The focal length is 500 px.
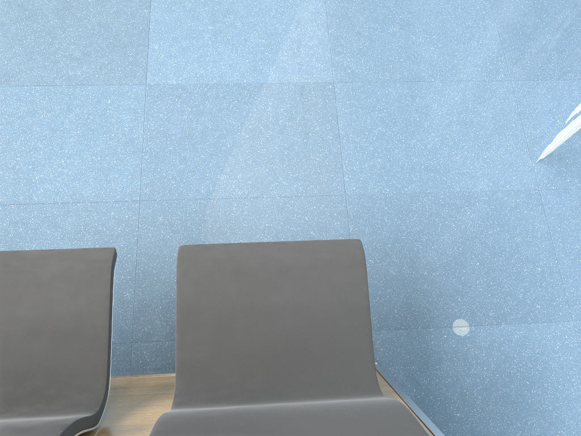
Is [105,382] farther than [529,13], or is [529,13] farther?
[529,13]

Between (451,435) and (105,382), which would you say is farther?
(451,435)

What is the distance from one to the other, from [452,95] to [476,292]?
31.6 inches

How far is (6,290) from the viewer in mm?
1241

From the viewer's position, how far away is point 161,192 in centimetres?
180

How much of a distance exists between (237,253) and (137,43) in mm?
1166

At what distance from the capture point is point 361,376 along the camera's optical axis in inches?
48.7

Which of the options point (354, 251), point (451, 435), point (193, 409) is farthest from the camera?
point (451, 435)

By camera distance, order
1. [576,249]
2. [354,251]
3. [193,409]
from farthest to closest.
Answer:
[576,249]
[354,251]
[193,409]

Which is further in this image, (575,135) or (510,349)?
(575,135)

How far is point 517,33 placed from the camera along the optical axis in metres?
2.17

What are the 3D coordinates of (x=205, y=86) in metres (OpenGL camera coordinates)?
(-0.34, 0.52, -1.97)

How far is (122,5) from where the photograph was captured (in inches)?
82.4

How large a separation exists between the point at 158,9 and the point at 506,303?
1.77 meters

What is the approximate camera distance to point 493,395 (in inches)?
63.6

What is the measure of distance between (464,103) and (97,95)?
1439 mm

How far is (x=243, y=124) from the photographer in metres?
1.92

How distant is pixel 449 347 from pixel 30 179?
1560mm

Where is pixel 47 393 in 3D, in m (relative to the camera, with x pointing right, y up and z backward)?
(-0.57, -0.41, -1.18)

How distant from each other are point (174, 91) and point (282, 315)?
1093 millimetres

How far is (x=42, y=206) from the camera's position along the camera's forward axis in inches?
69.1

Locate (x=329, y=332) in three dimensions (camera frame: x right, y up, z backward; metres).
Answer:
(0.10, -0.29, -1.27)

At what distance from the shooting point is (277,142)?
1.90 meters
